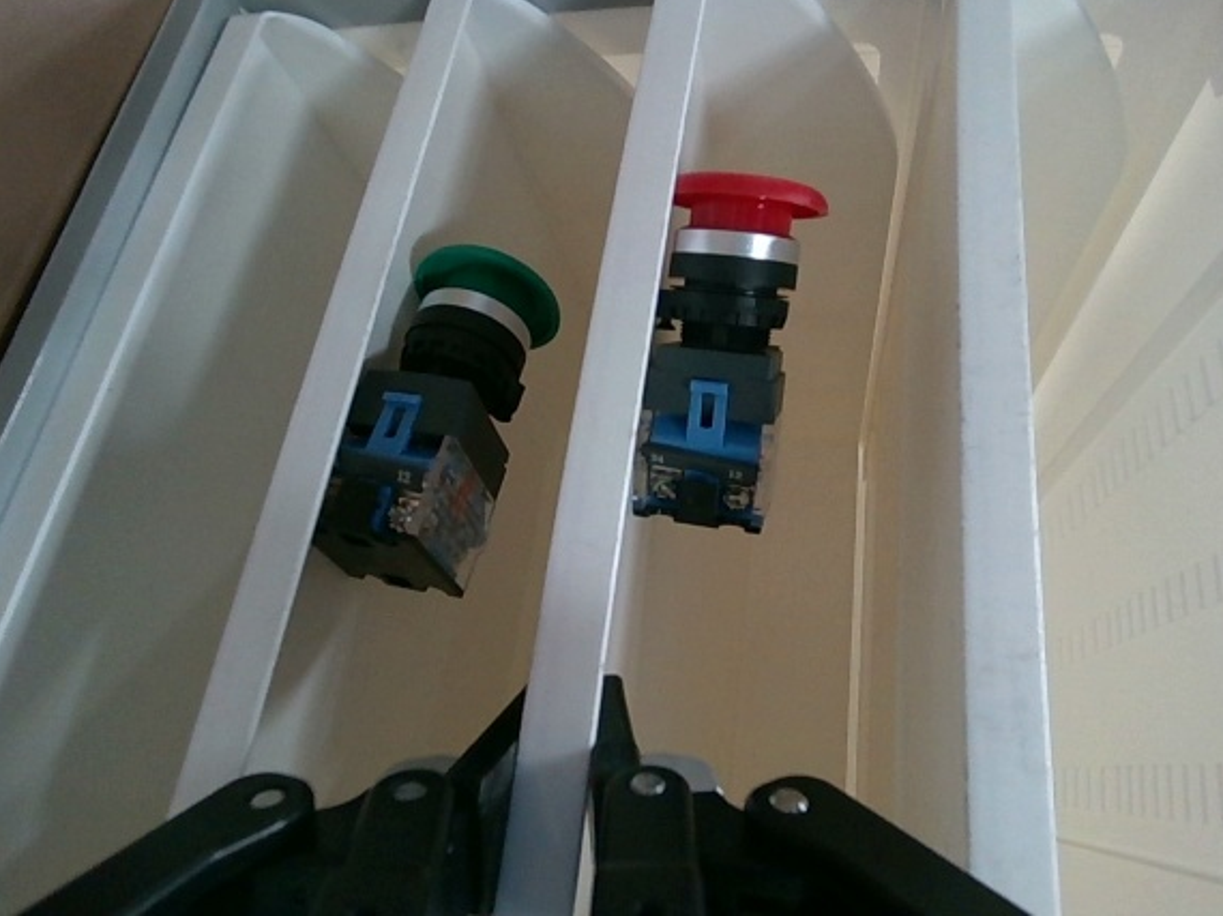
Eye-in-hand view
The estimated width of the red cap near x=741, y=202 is 1.2 cm.
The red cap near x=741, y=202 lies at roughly 18.0 cm from the camera.
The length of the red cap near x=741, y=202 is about 3.4 cm.
